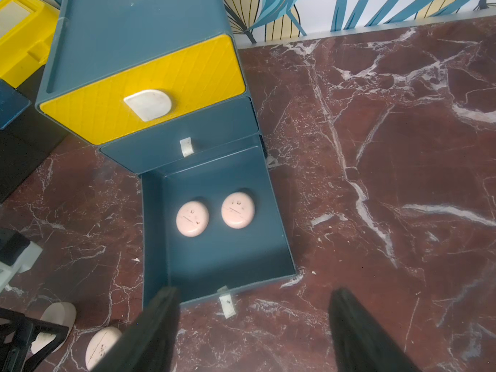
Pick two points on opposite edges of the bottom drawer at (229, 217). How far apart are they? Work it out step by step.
True size ≈ 19.0 cm
Endpoints: (144, 240), (276, 205)
Size in the image = sqrt((276 - 144)^2 + (240 - 205)^2) = 137 px
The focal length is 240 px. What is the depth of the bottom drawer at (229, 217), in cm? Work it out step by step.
Distance = focal length * true size / size in the image = 240 * 19.0 / 137 = 33.3 cm
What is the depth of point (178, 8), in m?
0.240
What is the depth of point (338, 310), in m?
0.086
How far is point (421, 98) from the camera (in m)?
0.390
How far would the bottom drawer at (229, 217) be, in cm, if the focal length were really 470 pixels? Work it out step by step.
Distance = focal length * true size / size in the image = 470 * 19.0 / 137 = 65.2 cm
